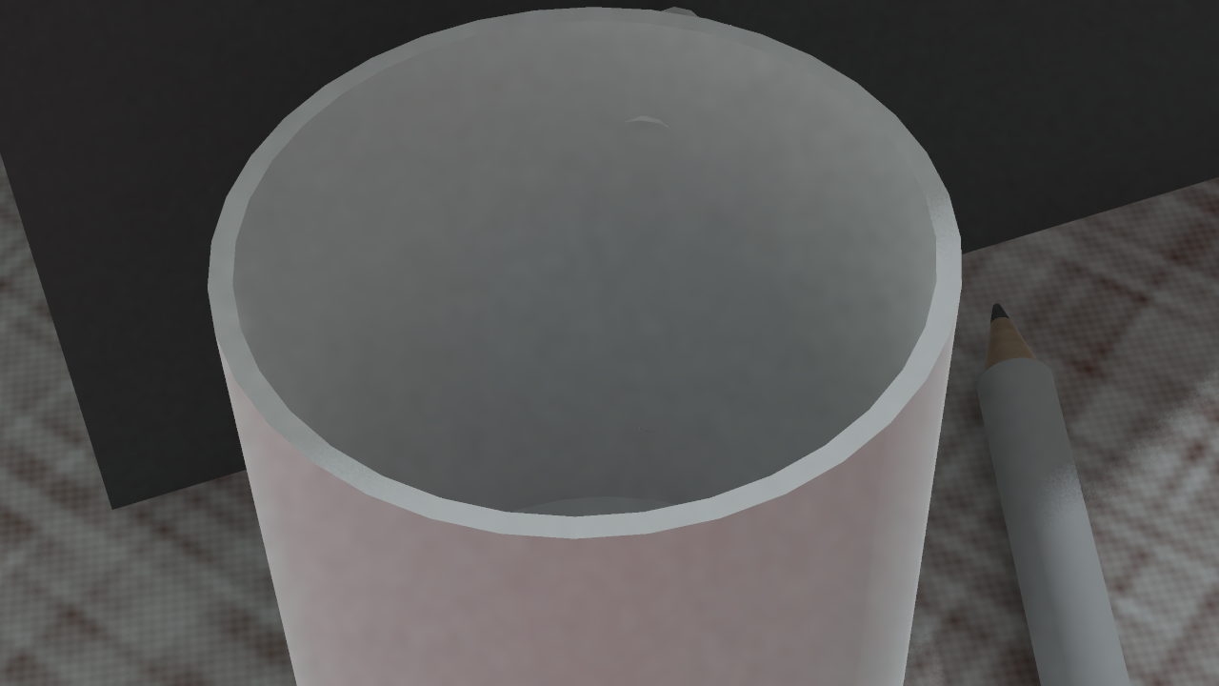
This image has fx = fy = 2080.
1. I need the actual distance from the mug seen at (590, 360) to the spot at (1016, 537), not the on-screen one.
approximately 0.077m
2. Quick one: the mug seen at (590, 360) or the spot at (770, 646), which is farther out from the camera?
the mug seen at (590, 360)
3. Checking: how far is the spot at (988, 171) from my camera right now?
approximately 0.389m
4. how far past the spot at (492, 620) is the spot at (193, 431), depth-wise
approximately 0.122m
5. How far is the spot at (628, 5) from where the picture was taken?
approximately 0.329m
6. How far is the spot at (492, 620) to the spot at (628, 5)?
approximately 0.126m
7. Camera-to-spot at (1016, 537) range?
approximately 0.345m
